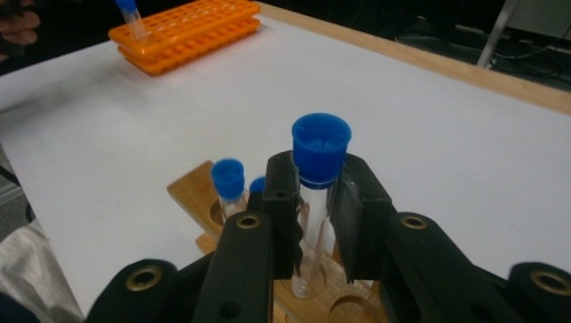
> dist the blue cap seen at (226, 172) to the orange rack seen at (197, 27)?
41.8 cm
> Please work out how wide the blue cap seen at (226, 172) is.
1.4 cm
> Could you estimate how far the blue cap seen at (226, 172) is from the camera?
14.3 cm
